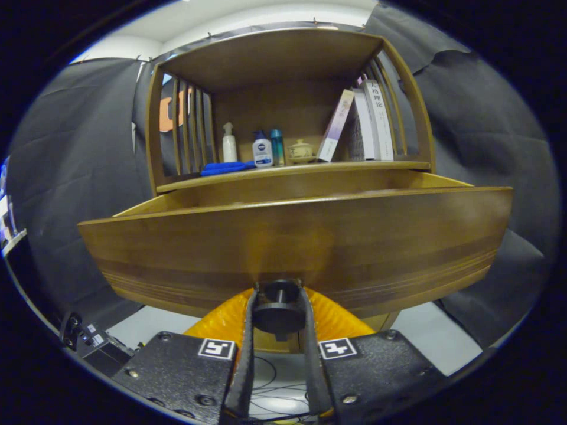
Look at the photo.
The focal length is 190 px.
**Quick one: depth of the folded blue cloth seen at (226,167)? In cm, please. Digits only.**
49.8

**Quick one: depth of the wooden drawer seen at (300,242)? In cm, please. Digits only.**
13.6

**Quick one: depth of the white pump bottle seen at (229,143)? In cm, please. Digits only.**
57.1

**Quick one: depth of the small lidded pot seen at (301,150)? In cm, please. Digits only.**
52.9

**Quick one: depth of the round black knob seen at (279,311)? In cm, please. Digits only.**
10.2

**Quick one: depth of the spot at pixel (408,157)? In cm, please. Digits only.**
32.6

